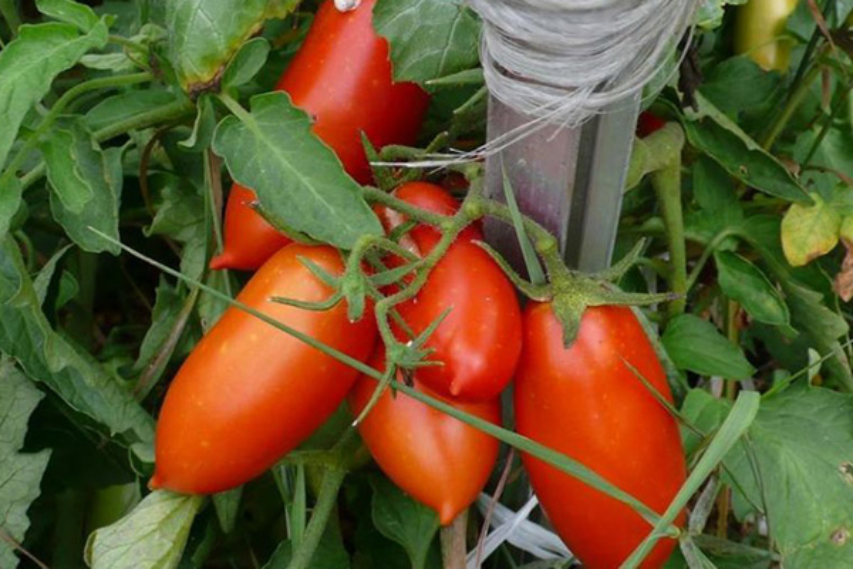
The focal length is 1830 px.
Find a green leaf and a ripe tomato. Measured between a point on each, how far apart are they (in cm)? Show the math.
Green leaf: pixel (293, 172), depth: about 52.9 cm
Ripe tomato: pixel (256, 380), depth: about 52.3 cm
Difference across the image: about 6.1 cm
Depth difference = 52.9 - 52.3 = 0.6 cm
Total distance = sqrt(difference across the image^2 + depth difference^2) = sqrt(6.1^2 + 0.6^2) = 6.1 cm
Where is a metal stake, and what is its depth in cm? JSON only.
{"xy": [563, 181], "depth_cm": 53.2}
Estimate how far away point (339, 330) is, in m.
0.523
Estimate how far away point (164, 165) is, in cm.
66.9
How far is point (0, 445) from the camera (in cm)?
62.1
